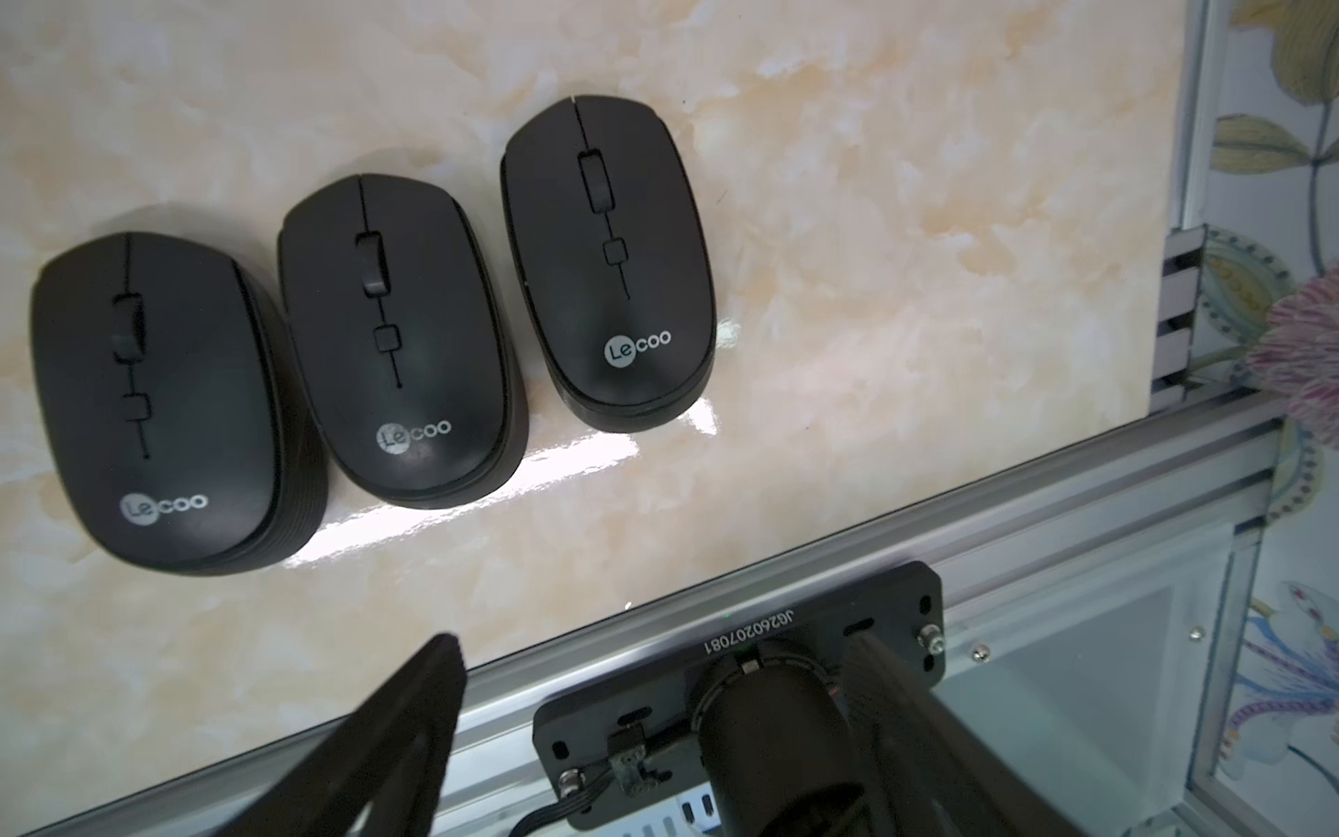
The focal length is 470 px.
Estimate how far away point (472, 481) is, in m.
0.147
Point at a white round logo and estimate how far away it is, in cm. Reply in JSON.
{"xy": [621, 350], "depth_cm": 14.0}
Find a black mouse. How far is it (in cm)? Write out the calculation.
Pixel: (597, 193)
Endpoints: (523, 284), (704, 240)
Span in pixels = sqrt((704 - 523)^2 + (284 - 240)^2) = 186 px
Actual span ≈ 5.5 cm
Depth = focal length * actual span / span in pixels = 470 * 5.5 / 186 = 13.9 cm
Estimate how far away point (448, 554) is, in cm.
18.0
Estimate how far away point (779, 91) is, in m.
0.159
